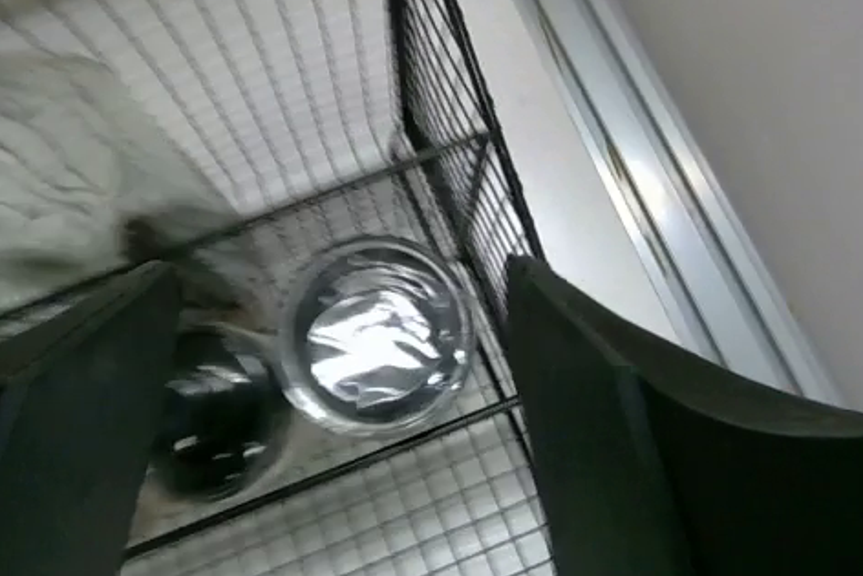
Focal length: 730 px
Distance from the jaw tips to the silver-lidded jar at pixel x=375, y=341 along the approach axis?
Approximately 0.022 meters.
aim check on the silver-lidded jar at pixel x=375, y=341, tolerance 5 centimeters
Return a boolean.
false
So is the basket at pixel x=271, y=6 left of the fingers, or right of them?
I'm going with left.
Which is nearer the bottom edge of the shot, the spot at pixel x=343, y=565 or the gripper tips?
The spot at pixel x=343, y=565 is closer to the bottom edge than the gripper tips.
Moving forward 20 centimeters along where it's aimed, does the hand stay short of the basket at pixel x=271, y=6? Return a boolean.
true
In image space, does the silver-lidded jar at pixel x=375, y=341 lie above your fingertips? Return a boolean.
False.
